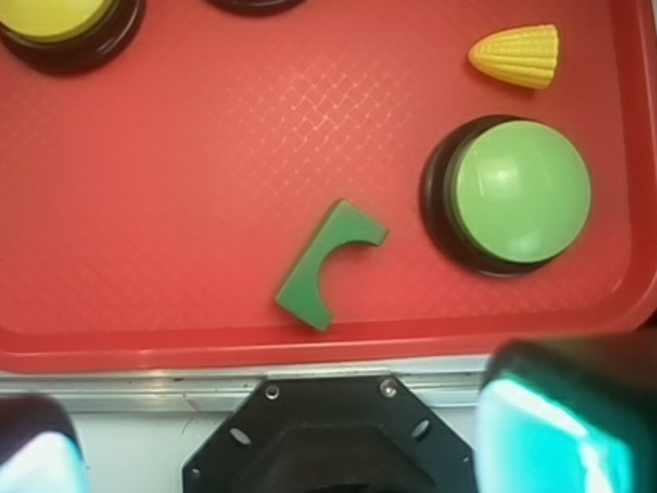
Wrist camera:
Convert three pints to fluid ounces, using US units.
Three US pints are equal to 48 US fluid ounces.
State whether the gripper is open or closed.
The gripper is open, with its two fingers spread wide apart.
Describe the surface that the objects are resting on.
The objects are resting on a red plastic tray with a textured surface.
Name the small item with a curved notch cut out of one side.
A green arch block.
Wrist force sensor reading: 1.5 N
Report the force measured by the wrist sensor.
The wrist sensor measures a force of 1.5 N.
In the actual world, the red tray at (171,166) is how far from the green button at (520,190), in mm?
about 189 millimeters
